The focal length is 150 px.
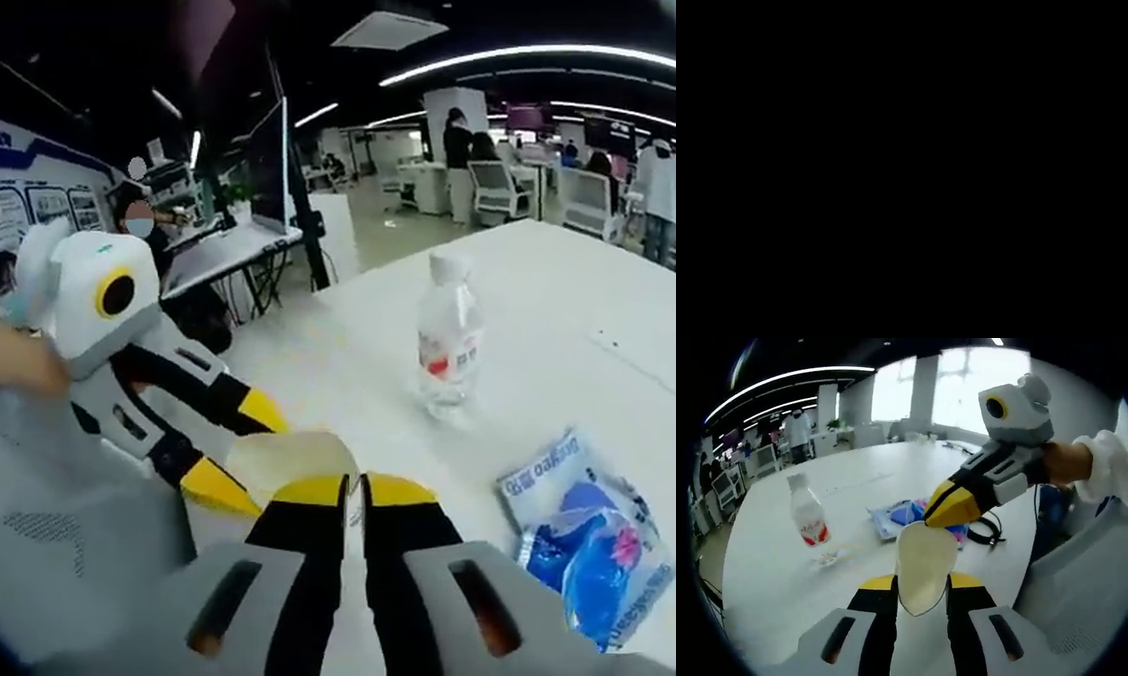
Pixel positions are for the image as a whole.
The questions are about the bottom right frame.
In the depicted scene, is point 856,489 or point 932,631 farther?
point 856,489

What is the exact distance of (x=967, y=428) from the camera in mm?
2238

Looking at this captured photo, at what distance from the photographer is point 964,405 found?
6.764 ft

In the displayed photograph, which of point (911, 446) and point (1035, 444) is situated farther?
point (911, 446)

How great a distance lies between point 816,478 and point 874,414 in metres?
4.239

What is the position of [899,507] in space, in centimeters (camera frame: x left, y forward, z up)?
(4.5, 39.4, 0.9)

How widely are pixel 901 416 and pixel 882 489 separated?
3418mm

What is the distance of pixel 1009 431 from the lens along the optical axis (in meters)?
0.113

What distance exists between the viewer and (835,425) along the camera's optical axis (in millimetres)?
2650

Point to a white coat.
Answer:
(798, 432)

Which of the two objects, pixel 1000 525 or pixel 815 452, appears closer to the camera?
pixel 1000 525

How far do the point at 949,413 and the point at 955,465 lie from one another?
2216 millimetres

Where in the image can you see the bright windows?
[958,387]

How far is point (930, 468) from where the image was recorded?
0.704 metres

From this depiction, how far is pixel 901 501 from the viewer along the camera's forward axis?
1.387 feet

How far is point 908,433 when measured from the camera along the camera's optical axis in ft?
6.786

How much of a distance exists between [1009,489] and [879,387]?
4755 millimetres

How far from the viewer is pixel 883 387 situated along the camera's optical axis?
3011 millimetres

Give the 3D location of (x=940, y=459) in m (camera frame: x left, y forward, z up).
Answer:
(-0.145, 0.864, 0.313)
